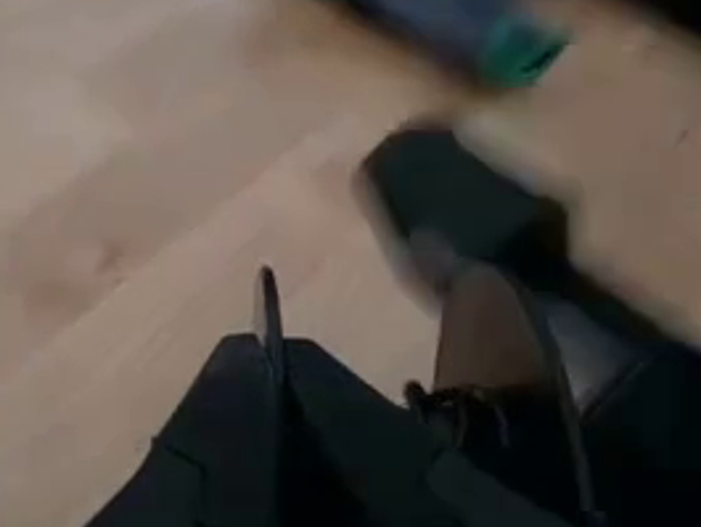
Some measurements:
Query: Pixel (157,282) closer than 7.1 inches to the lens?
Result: no
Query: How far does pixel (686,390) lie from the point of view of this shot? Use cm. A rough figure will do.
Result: 15 centimetres
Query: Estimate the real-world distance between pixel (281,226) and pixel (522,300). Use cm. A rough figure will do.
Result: 19 centimetres
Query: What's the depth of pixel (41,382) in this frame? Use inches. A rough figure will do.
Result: 9 inches
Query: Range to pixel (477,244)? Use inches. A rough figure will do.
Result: 6 inches
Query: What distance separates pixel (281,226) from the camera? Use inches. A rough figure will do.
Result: 13 inches
